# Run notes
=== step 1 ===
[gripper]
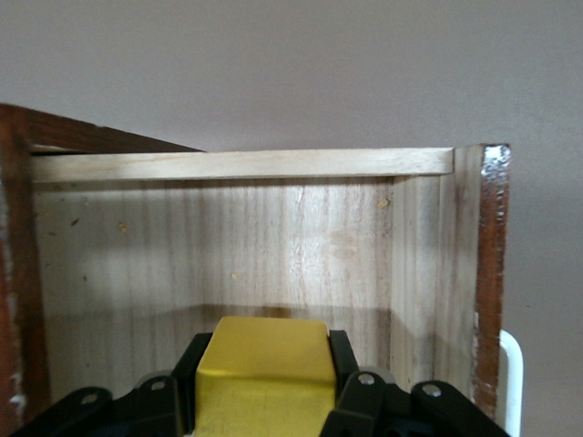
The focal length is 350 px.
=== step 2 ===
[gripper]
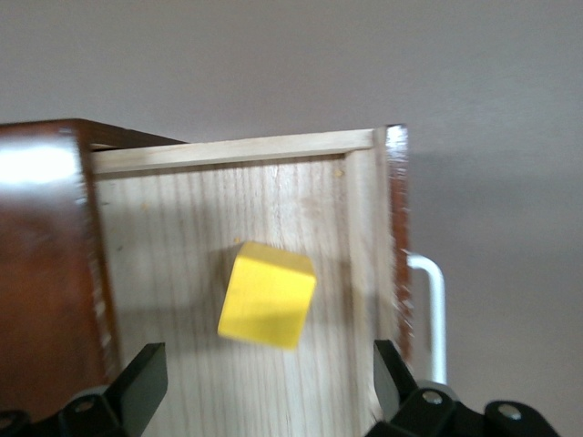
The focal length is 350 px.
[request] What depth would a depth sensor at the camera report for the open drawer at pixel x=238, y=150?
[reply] 7.5 inches
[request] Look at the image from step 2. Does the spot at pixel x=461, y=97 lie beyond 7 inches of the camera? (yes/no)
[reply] yes
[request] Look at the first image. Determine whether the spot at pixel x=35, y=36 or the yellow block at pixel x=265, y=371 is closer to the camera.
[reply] the yellow block at pixel x=265, y=371
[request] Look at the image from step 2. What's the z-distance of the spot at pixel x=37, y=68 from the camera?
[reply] 14.0 inches
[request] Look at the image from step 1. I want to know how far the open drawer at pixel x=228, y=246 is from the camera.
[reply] 7.3 inches
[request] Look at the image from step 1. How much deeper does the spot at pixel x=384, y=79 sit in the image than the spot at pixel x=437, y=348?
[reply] 5.3 inches
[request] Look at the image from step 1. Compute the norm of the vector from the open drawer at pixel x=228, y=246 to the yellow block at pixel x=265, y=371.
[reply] 3.1 inches
